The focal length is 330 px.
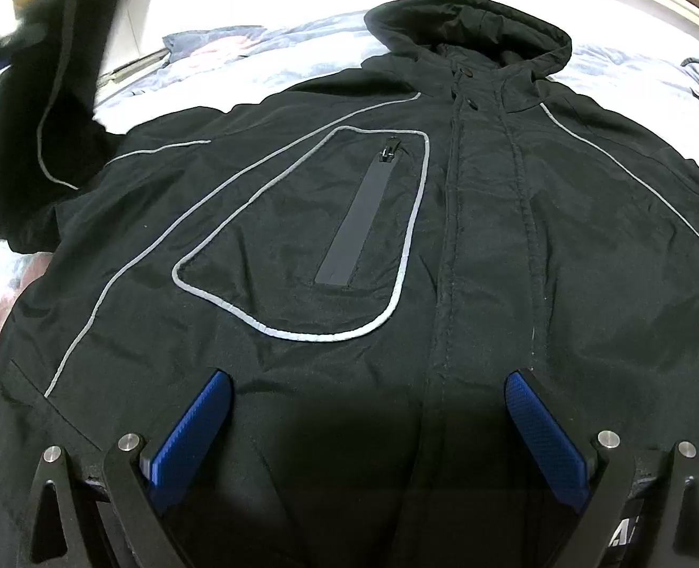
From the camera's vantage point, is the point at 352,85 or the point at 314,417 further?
the point at 352,85

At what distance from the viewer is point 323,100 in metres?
0.252

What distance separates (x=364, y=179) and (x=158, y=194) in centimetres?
12.9

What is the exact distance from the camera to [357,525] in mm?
72

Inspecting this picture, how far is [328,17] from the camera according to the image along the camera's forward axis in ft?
2.100

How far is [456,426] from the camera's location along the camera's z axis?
0.087 meters

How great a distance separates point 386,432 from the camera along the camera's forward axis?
8.8 cm

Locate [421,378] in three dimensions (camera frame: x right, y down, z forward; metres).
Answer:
(0.022, 0.030, 0.098)

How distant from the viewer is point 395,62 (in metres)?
0.272

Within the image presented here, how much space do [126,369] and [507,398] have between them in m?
0.140

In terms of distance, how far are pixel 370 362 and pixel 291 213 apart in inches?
3.49

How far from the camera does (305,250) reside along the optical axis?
0.139 m

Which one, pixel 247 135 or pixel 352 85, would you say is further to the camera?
pixel 352 85

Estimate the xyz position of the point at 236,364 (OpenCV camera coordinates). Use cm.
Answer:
(-3.9, 2.7, 10.5)

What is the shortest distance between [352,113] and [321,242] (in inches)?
5.65

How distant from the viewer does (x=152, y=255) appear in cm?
14.5

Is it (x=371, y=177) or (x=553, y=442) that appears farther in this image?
(x=371, y=177)

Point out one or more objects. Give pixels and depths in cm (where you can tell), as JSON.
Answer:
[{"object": "black hooded jacket", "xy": [477, 222], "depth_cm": 14.1}, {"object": "raised sleeve", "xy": [53, 100]}]
